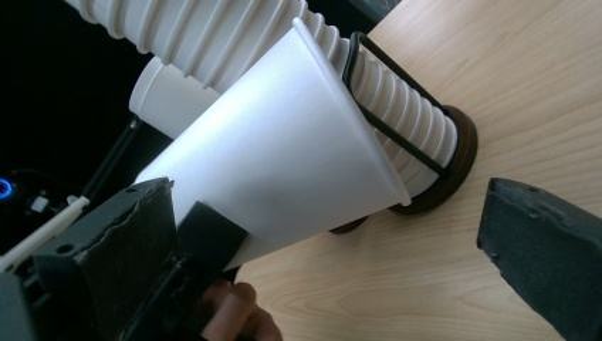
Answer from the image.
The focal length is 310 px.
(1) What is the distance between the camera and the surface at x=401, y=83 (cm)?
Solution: The depth is 23.6 cm.
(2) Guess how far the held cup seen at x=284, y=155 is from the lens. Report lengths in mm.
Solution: 109 mm or so.
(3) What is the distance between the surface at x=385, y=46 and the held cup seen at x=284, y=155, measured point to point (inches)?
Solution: Around 17.1 in, point to point.
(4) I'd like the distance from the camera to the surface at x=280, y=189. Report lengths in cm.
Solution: About 11.5 cm from the camera.
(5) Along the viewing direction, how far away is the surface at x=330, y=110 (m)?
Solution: 0.099 m or so.
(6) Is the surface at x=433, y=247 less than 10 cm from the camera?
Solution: No
